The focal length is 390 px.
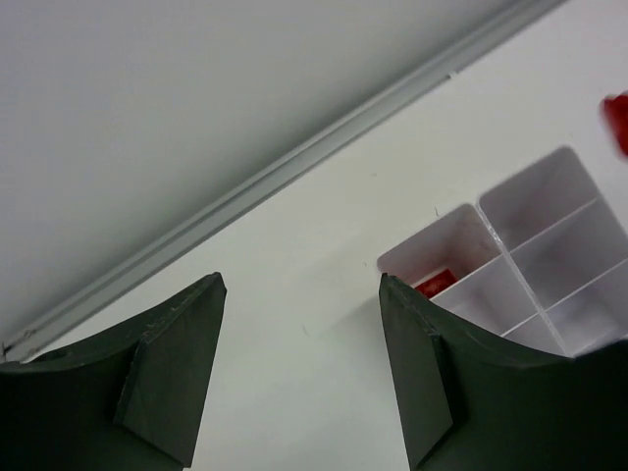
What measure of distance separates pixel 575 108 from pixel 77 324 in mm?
699

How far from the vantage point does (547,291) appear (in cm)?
39.7

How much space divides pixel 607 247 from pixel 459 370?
345 millimetres

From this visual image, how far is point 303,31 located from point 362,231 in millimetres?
234

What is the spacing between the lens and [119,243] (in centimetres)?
50.9

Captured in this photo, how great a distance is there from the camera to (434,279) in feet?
1.392

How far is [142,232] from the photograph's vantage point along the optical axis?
0.518 m

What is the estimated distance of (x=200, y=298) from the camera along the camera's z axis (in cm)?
12.3

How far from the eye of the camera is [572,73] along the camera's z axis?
50.4cm

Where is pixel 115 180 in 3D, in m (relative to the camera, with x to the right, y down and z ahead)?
(-0.227, -0.063, 0.429)

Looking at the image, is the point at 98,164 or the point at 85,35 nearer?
the point at 85,35

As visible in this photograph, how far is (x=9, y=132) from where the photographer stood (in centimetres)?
33.1

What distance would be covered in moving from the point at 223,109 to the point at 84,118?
0.141m

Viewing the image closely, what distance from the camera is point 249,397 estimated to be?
0.416 m

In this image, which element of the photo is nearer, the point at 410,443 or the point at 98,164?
the point at 410,443

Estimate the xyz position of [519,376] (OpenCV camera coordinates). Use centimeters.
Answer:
(2.6, 1.8, 4.9)

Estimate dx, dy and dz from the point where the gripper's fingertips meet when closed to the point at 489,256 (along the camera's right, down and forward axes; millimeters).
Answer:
(155, -1, 183)

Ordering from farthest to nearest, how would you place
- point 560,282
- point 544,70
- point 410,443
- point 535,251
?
point 544,70 → point 560,282 → point 535,251 → point 410,443

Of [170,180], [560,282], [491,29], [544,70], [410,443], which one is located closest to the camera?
[410,443]

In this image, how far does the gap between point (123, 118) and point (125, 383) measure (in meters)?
0.371

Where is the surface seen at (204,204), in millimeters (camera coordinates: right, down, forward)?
(-161, -44, 546)

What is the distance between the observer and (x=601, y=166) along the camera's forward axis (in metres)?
0.443

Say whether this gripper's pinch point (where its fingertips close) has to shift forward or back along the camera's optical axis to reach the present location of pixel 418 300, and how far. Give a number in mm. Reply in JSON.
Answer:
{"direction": "back", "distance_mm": 37}

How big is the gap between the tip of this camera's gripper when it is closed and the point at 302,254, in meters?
0.324

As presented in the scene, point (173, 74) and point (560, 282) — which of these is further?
point (560, 282)

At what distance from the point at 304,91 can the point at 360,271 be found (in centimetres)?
23.7

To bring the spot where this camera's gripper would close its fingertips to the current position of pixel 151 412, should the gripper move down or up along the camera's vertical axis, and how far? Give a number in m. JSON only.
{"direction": "down", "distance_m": 0.022}
